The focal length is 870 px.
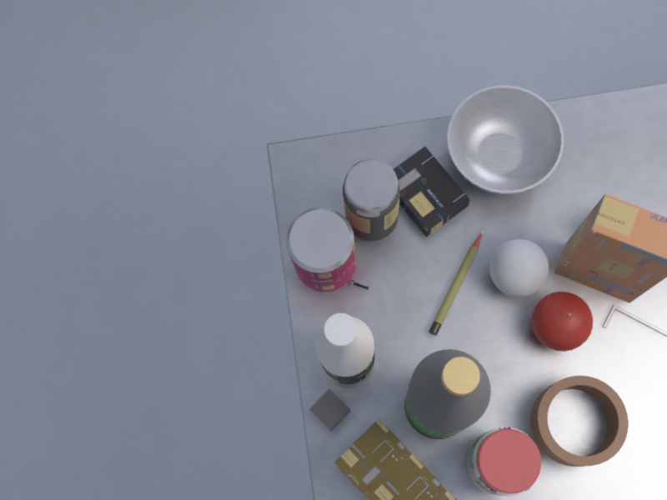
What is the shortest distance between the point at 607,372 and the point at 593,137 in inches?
11.39

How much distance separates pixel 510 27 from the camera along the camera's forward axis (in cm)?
214.8

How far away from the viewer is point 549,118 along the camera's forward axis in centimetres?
103.5

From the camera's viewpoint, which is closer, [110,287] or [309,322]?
[309,322]

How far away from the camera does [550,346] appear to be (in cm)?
96.8

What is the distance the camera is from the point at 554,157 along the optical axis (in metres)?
1.023

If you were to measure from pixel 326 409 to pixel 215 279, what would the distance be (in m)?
1.093

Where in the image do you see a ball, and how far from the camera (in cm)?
[519,267], 96.4 cm

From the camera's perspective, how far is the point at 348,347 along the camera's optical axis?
0.810 metres

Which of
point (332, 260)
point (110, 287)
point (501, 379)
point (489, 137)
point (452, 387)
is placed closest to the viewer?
point (452, 387)

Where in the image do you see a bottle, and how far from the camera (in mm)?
(447, 393), 735 mm

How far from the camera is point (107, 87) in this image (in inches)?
85.15

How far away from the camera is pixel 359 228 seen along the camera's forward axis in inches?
39.10

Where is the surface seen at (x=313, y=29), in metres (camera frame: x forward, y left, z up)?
(2.175, 0.051, 0.554)

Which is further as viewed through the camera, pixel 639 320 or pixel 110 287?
pixel 110 287

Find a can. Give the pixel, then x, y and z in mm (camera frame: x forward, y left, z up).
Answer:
(322,249), at (935, 12, 0)

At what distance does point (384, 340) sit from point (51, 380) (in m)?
1.210

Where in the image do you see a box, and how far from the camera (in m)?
(428, 192), 1.032 m

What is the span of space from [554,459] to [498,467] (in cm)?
12.0

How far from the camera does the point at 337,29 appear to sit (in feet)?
7.123

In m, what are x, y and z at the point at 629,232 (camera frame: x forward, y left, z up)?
(0.845, -0.289, 0.017)
